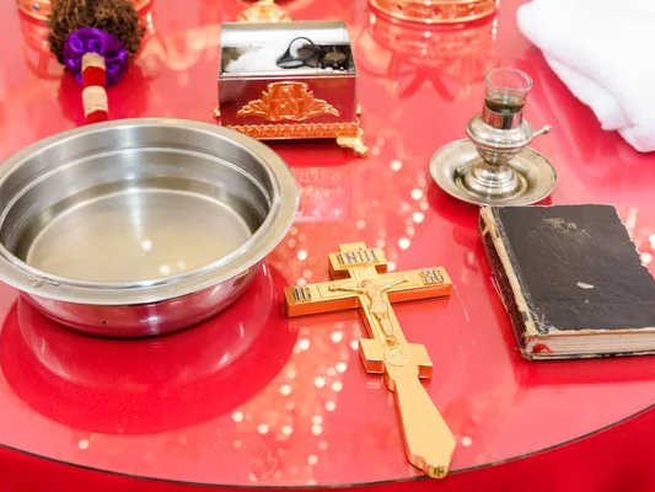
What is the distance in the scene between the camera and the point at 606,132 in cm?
112

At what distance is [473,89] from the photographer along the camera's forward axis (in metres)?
1.22

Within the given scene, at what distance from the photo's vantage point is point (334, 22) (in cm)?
118

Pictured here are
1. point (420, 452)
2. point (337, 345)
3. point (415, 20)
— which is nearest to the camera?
point (420, 452)

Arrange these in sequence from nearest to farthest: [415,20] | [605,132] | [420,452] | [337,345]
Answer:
[420,452] < [337,345] < [605,132] < [415,20]

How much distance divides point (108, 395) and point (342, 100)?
1.73 ft

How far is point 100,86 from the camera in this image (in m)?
1.13

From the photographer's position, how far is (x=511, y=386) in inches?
28.7

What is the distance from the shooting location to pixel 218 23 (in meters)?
1.39

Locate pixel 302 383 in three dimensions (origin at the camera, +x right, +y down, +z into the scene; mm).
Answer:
(-23, 127, 731)

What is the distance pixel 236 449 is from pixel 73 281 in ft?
0.67

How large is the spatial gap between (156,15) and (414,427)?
1.01 metres

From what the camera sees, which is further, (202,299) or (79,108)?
(79,108)

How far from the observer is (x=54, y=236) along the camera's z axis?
0.88 metres

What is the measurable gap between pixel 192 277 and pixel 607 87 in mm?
690

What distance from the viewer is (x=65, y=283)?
68cm

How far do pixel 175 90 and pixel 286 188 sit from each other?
0.47m

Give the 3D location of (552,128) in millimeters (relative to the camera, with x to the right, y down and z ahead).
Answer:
(322, -168, 1130)

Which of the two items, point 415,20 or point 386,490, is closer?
point 386,490

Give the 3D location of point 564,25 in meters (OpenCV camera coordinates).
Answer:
(0.36, -0.34, 1.21)

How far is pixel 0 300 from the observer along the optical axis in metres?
0.81

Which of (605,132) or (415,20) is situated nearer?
(605,132)

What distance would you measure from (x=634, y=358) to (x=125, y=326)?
481 mm
